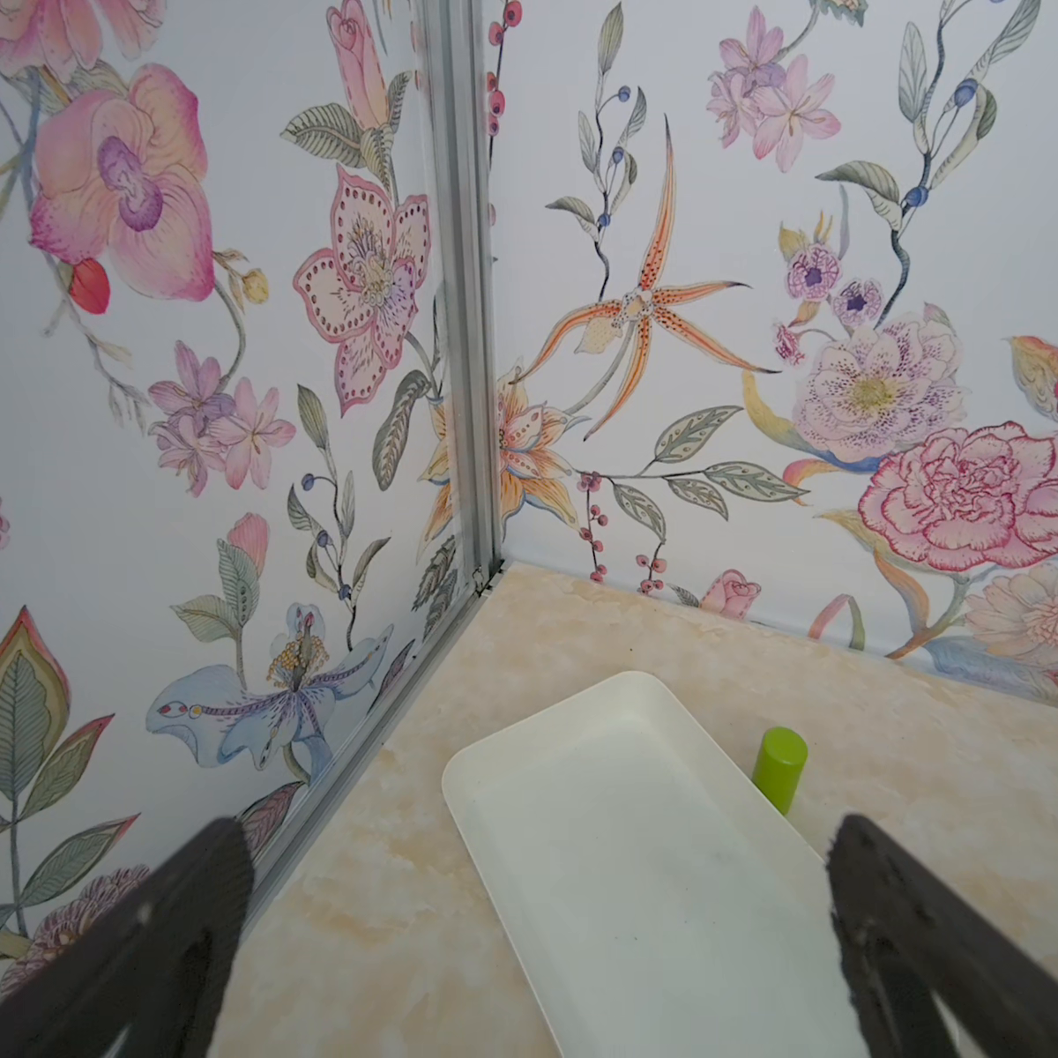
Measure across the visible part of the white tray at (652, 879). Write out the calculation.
Physical size ≈ 18.7 cm
Opposite edges: (522, 965), (801, 837)
Size in pixels = √((801 - 522)² + (965 - 837)²) = 307 px
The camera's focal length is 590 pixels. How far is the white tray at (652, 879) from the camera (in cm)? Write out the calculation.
Distance = focal length × physical size / size in pixels = 590 × 18.7 / 307 = 35.9 cm
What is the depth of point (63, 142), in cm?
24.8
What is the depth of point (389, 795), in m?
0.439
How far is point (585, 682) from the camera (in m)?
0.530
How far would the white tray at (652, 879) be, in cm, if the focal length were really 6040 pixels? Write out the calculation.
Distance = focal length × physical size / size in pixels = 6040 × 18.7 / 307 = 367.9 cm
